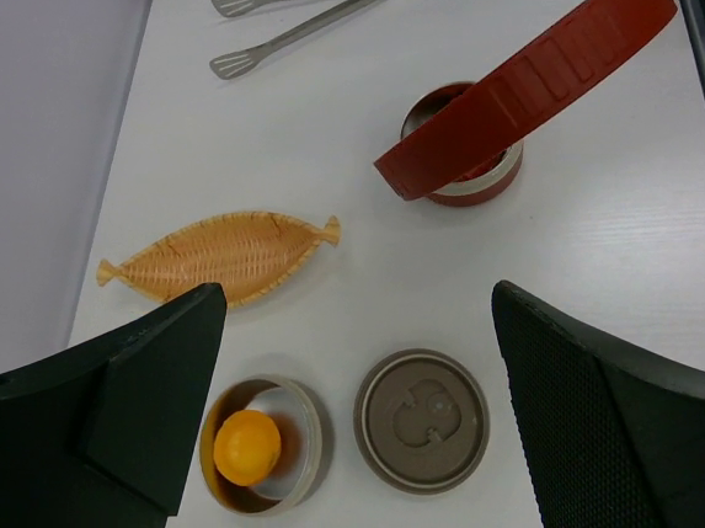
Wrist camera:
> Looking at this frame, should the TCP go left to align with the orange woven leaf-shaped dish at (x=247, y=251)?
yes
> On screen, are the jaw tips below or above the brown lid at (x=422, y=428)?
above
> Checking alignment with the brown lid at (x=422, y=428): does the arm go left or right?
right
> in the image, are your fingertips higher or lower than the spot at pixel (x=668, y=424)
higher
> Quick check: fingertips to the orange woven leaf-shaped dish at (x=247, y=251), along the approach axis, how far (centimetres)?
24.5 centimetres
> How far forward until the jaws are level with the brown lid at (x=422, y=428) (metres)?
0.056 metres
